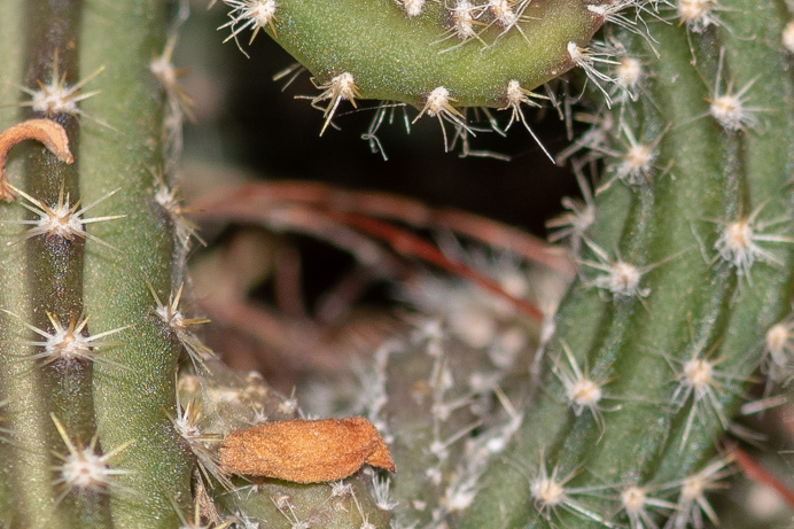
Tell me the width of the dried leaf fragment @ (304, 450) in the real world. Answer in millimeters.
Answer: 7 mm
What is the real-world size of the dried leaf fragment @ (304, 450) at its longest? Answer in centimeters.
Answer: 1.7 cm
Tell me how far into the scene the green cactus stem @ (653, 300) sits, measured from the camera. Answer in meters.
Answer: 0.197 m
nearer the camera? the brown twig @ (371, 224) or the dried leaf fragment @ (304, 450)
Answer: the dried leaf fragment
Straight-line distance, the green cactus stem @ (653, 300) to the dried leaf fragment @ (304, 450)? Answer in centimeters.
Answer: 4.0 cm
